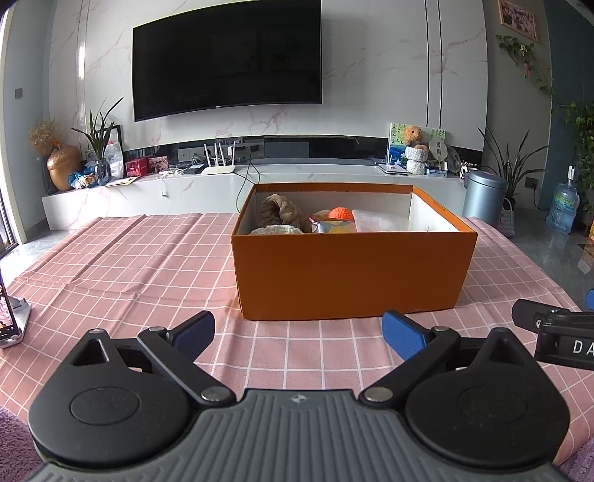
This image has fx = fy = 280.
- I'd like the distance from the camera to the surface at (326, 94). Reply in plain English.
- Roughly 1.48 m from the viewpoint.
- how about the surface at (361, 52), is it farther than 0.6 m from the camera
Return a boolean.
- True
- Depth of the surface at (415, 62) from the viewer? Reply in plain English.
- 1.34 m or so.
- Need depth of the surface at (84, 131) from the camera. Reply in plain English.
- It's about 1.55 m away.
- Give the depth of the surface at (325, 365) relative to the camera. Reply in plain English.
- I'd estimate 0.28 m.
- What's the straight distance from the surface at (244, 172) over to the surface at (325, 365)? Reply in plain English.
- Roughly 1.40 m.
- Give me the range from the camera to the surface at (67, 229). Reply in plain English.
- Approximately 1.66 m.
